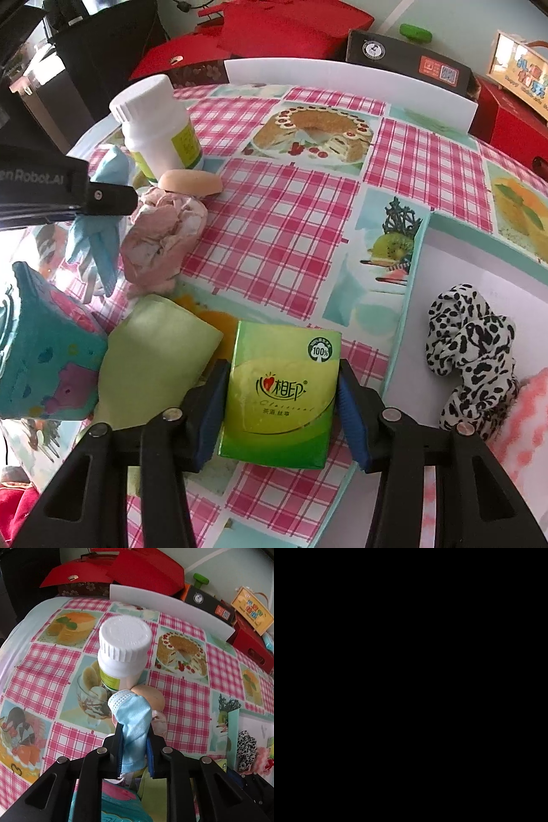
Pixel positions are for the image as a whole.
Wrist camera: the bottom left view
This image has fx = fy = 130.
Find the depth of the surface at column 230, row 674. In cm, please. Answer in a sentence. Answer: The camera sees the surface at column 230, row 674 at a depth of 25.2 cm.
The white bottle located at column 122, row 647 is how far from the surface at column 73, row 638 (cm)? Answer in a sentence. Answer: Taking depth into account, the surface at column 73, row 638 and the white bottle located at column 122, row 647 are 16.9 cm apart.
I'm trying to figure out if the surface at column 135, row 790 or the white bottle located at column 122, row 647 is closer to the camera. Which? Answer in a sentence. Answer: The nearer to the camera, of the surface at column 135, row 790 and the white bottle located at column 122, row 647, is the white bottle located at column 122, row 647.
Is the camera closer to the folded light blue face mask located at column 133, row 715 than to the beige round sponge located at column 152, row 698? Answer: Yes.
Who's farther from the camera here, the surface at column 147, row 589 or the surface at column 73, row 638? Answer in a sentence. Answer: Of the surface at column 147, row 589 and the surface at column 73, row 638, the more distant from the viewpoint is the surface at column 147, row 589.
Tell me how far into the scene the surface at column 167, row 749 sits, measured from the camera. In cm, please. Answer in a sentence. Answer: The surface at column 167, row 749 lies at roughly 7.0 cm from the camera.
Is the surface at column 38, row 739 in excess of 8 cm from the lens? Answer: Yes.
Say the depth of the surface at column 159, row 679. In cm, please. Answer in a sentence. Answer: The estimated depth of the surface at column 159, row 679 from the camera is 21.3 cm.
